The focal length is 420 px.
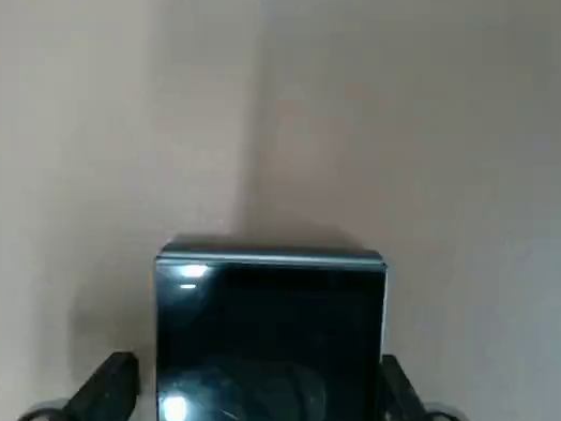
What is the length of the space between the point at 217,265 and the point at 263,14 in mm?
81

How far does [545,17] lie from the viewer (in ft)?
0.436

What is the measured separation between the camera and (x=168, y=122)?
0.136 meters

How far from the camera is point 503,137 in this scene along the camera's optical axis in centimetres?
13.6

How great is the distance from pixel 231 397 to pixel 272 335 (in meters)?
0.024

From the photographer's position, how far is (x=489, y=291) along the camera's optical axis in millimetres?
139

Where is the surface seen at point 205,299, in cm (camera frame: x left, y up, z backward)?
(2.3, -2.8, -12.8)

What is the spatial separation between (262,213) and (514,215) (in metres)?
0.084

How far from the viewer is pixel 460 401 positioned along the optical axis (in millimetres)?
142

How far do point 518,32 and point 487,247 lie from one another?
0.070 metres

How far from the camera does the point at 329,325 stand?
12.8cm

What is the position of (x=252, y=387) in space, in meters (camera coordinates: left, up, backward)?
(0.009, -0.056, -0.129)

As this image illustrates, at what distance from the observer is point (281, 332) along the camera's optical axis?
0.420 feet

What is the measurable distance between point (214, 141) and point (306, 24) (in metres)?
0.048

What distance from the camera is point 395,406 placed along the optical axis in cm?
10.7

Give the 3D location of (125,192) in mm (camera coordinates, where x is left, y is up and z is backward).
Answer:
(52, 6, -138)

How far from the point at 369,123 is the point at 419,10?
3.8 centimetres

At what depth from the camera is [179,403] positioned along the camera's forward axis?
130 mm
